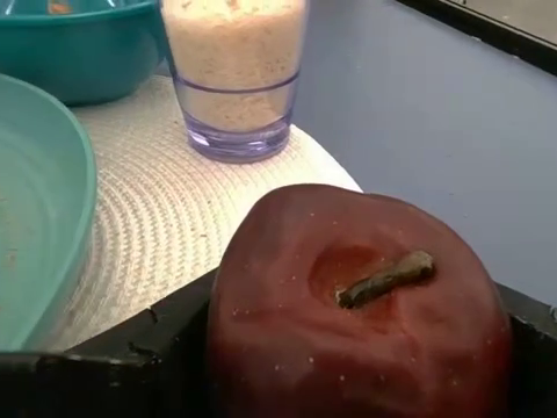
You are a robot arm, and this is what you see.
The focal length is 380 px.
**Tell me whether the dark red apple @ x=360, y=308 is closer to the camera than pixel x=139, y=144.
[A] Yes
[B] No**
[A] Yes

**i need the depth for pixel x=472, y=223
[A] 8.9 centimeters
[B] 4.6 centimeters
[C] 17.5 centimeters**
[C] 17.5 centimeters

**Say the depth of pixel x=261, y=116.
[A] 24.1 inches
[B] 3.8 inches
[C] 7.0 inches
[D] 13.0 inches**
[C] 7.0 inches

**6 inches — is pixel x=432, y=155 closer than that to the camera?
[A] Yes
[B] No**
[B] No

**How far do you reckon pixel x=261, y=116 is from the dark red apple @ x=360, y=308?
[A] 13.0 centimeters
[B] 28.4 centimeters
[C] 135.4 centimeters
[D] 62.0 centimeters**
[A] 13.0 centimeters

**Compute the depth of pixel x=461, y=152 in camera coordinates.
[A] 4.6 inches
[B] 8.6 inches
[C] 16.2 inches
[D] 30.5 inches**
[B] 8.6 inches

